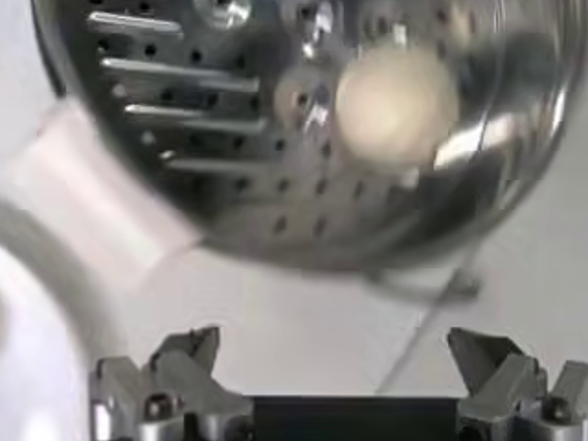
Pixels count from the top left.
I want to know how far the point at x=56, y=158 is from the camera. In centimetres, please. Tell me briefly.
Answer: The depth at the point at x=56, y=158 is 26.6 cm.
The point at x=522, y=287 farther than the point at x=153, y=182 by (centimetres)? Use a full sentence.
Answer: The offset in depth of the point at x=522, y=287 relative to the point at x=153, y=182 is 31.5 cm.
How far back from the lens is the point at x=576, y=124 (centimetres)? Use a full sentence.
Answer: From the lens, the point at x=576, y=124 is about 61.6 cm away.
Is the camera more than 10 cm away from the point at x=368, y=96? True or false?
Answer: True.
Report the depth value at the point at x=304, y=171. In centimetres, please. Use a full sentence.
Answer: Along the camera's viewing axis, the point at x=304, y=171 is 35.6 cm out.
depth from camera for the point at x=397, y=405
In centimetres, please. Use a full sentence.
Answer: The camera sees the point at x=397, y=405 at a depth of 16.3 cm.
